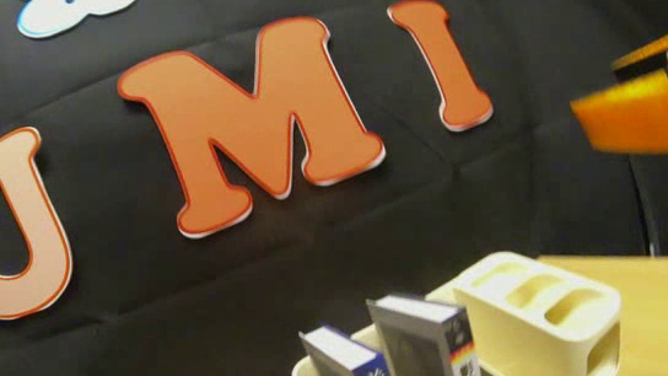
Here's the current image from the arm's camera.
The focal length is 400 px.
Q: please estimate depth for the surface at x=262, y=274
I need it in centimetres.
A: It's about 53.5 centimetres away.
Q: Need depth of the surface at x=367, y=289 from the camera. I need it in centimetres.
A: I'd say 60.0 centimetres.
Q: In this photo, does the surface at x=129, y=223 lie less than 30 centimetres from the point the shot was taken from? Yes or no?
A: no
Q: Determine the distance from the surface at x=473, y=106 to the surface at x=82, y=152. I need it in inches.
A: They're about 24.2 inches apart.
